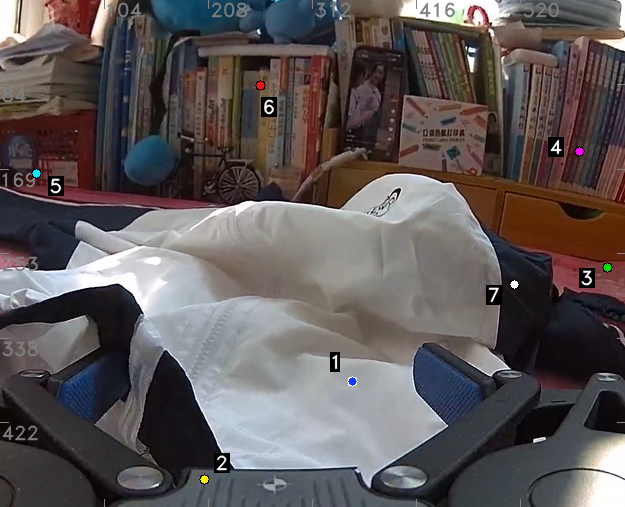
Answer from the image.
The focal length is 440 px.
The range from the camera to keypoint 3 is 0.51 metres.
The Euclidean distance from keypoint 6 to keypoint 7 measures 0.51 metres.
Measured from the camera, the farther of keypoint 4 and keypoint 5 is keypoint 5.
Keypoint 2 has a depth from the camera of 0.06 metres.
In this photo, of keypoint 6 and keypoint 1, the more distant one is keypoint 6.
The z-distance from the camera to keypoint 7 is 0.26 metres.
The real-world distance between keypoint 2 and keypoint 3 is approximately 0.61 metres.
